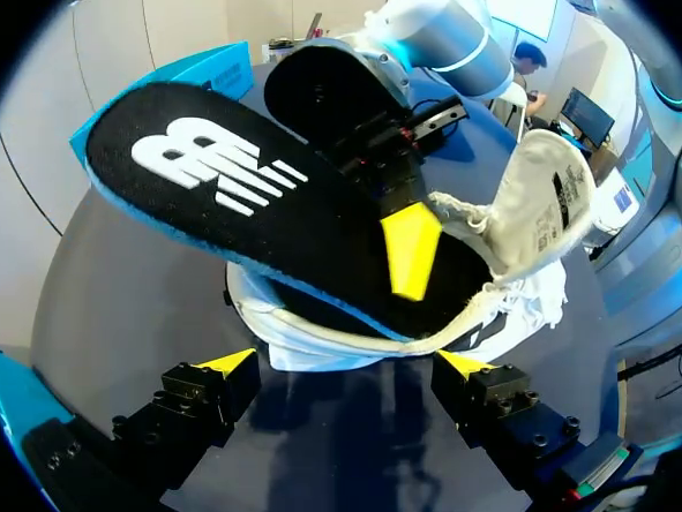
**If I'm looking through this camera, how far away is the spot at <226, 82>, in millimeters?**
From the lens, the spot at <226, 82> is about 364 mm away.

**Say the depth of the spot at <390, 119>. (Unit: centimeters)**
In camera coordinates, the spot at <390, 119> has a depth of 13.3 cm.

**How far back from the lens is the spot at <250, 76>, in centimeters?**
The z-distance from the camera to the spot at <250, 76> is 47.3 cm.

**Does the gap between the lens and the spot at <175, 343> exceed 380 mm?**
No

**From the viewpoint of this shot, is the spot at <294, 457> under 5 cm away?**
No

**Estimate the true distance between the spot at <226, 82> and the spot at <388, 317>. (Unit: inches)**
The real-world distance between the spot at <226, 82> and the spot at <388, 317> is approximately 20.9 in.

